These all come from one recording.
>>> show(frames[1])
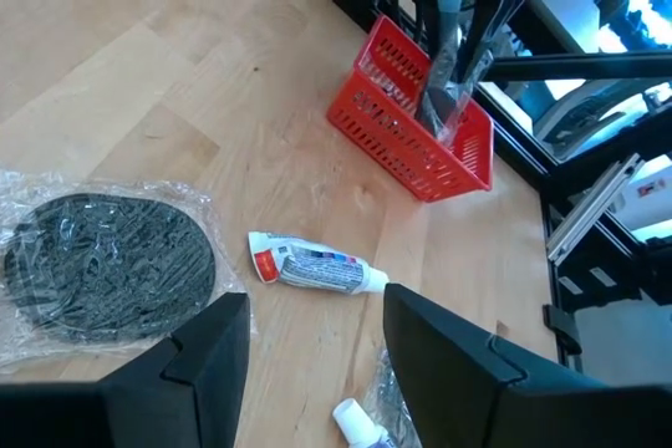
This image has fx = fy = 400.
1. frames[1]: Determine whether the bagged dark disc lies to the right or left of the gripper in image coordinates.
Left.
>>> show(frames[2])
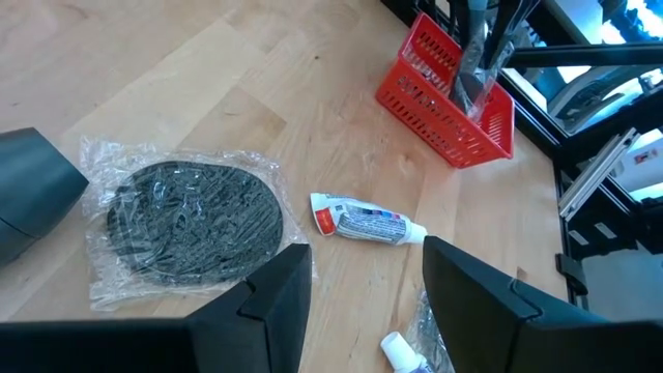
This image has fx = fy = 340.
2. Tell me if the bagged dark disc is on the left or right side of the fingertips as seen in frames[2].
Left.
